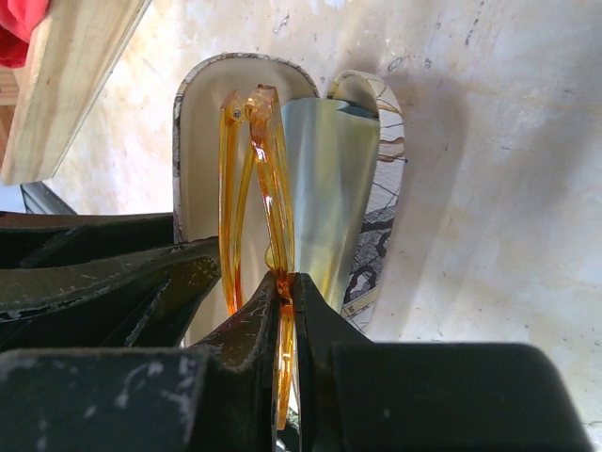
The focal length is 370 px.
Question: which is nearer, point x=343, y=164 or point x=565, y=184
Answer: point x=565, y=184

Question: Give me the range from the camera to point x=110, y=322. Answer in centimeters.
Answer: 12.2

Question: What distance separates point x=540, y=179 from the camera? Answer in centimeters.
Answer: 11.7

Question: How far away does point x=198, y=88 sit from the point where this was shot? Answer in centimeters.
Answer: 12.6

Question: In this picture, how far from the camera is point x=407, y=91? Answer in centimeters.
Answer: 13.8

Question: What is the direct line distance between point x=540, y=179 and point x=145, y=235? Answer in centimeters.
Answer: 14.7

